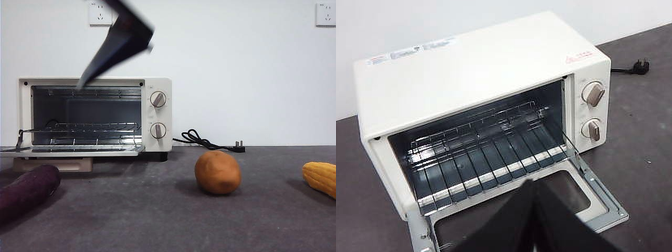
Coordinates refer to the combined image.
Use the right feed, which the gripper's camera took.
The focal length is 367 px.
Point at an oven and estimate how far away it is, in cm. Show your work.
Location: (471, 60)
Opposite edges: (369, 158), (607, 116)
Apparent size = √((607 - 369)² + (158 - 116)²) = 242 px
Physical size ≈ 36.1 cm
Distance from the camera = focal length × physical size / apparent size = 367 × 36.1 / 242 = 54.7 cm
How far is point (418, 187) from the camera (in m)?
0.59
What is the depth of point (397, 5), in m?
0.74
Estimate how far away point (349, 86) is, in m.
0.79
